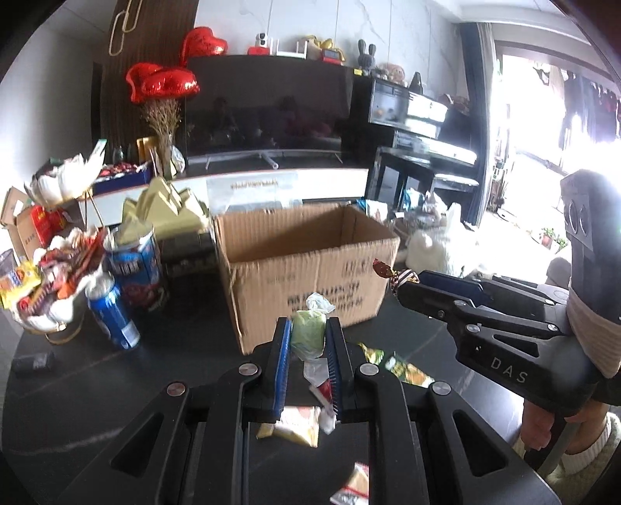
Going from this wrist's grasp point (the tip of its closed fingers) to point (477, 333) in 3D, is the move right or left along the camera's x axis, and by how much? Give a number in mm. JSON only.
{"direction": "right", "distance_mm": 77}

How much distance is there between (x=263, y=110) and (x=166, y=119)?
63.4 centimetres

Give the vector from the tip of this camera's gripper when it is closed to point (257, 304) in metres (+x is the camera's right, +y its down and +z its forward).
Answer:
(-0.057, 0.011, 0.133)

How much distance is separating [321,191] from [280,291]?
4.413 ft

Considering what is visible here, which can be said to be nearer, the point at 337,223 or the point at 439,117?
the point at 337,223

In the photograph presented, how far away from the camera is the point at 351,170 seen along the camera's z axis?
4.861 ft

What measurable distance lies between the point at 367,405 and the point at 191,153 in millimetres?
1652

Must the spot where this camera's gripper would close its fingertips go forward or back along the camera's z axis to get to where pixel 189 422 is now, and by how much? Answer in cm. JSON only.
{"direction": "back", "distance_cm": 7.3}

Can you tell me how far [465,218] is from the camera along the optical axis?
1924mm

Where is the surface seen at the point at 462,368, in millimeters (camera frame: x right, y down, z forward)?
(252, 169, 302)

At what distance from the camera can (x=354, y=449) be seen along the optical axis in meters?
0.21

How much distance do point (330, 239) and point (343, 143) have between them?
151.4 cm

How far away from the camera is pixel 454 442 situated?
4.2 centimetres

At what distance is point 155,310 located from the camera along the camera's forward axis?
13.52 inches

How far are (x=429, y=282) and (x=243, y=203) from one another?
411mm

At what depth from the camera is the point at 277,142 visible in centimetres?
149.0

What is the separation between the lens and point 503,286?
0.13 m

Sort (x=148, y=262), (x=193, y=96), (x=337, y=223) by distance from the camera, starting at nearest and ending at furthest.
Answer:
(x=148, y=262) < (x=337, y=223) < (x=193, y=96)

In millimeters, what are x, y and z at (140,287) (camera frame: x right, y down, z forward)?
(-263, 36, 307)

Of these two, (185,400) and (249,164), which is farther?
(249,164)

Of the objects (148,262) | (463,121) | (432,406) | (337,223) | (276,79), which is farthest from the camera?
(463,121)

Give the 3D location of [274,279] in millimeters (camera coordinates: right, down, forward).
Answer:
(-36, 17, 254)

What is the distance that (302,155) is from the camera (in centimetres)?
159.9

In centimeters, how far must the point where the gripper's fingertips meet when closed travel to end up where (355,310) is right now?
23.3

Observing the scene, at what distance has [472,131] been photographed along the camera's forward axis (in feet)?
5.45

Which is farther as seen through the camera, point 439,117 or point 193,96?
point 439,117

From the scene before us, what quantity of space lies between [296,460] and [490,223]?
3117 millimetres
